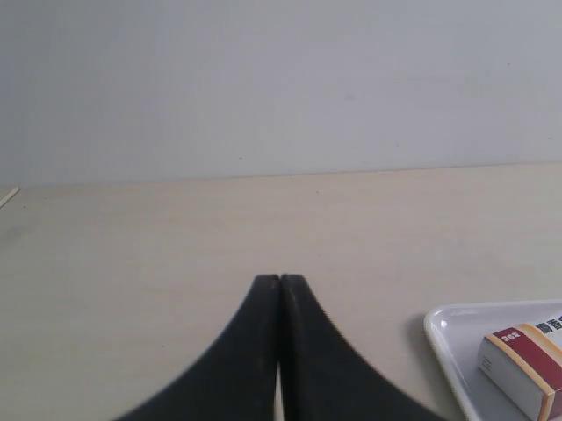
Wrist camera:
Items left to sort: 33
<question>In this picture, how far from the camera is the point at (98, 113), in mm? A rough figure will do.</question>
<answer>Approximately 596 millimeters</answer>
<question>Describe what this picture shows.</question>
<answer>A dark gripper reaches in from the bottom over a mostly bare, light wood-coloured tabletop, with a pale tray holding a small box at the lower right and a plain pale wall behind.</answer>
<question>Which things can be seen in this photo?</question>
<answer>A dark gripper, a tabletop, a pale tray, a small box with a dark red and tan side, and a plain wall are in view.</answer>
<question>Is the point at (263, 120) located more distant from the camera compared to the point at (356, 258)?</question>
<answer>Yes</answer>
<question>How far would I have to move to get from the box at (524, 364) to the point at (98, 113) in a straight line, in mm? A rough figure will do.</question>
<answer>Approximately 557 millimeters</answer>
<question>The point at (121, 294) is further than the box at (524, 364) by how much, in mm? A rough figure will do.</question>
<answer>Approximately 147 millimeters</answer>
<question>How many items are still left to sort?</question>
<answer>There are 33 items left to sort.</answer>
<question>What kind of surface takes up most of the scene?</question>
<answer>It is a flat, light wood-coloured tabletop.</answer>
